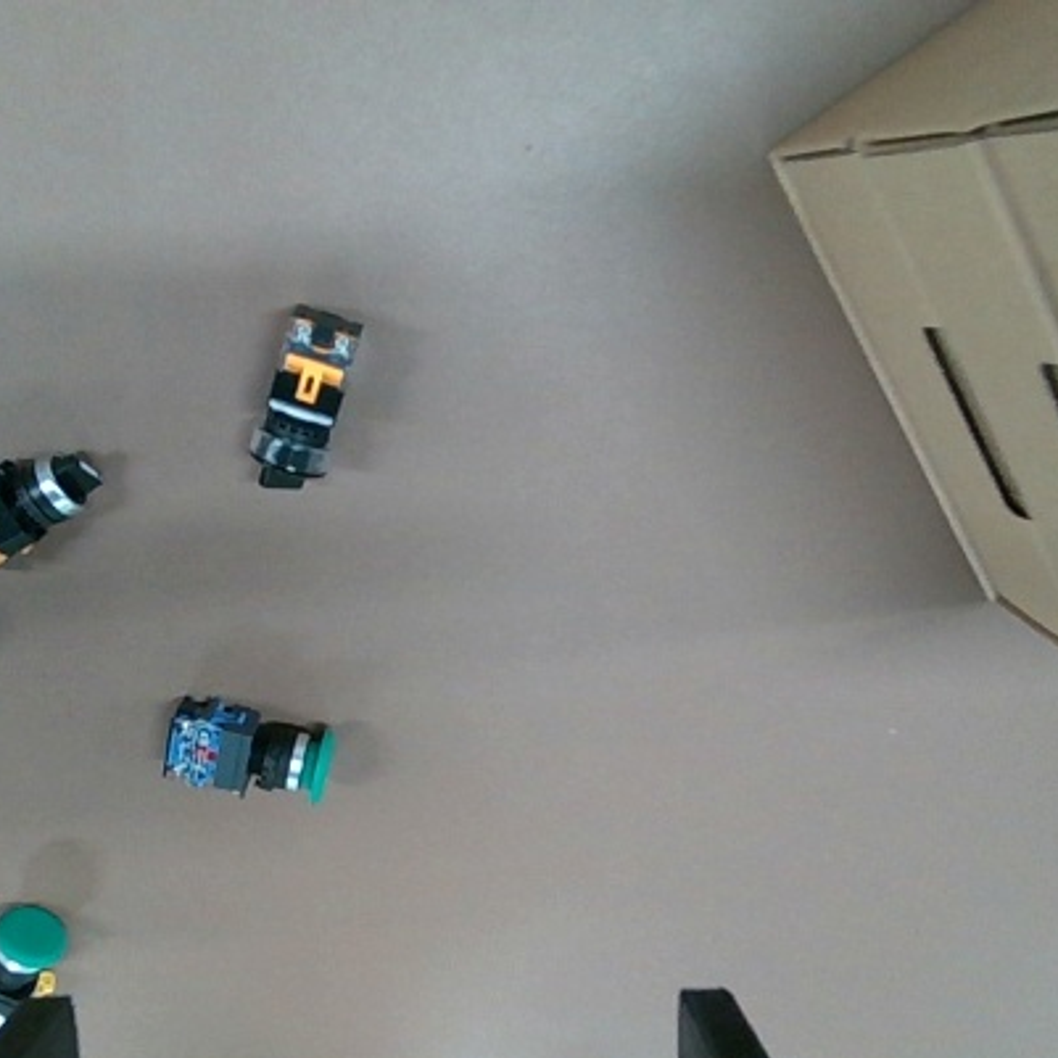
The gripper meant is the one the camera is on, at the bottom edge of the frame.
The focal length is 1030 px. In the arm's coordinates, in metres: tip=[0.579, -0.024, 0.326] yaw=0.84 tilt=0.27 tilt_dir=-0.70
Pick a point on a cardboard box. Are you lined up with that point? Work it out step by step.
Cardboard box: at (1040, 204)
Where the gripper would land: (409, 498)
Error right in the image ≈ 0.167 m
Error up in the image ≈ 0.122 m
Image right, in the arm's axes = (cos(yaw), sin(yaw)) = (cos(0.84), sin(0.84)) = (0.667, 0.745)
Image up, in the arm's axes = (-sin(yaw), cos(yaw)) = (-0.745, 0.667)
Move = error right × image right + error up × image up = 0.167 × (0.667, 0.745) + 0.122 × (-0.745, 0.667) = (0.020, 0.206) m
New position = tip + move = (0.579, -0.024) + (0.020, 0.206) = (0.599, 0.182) m
Distance to move = √(0.020² + 0.206²) = 0.207 m
Lined up (within 0.02 m)? 0.207 ≥ 0.02, so no
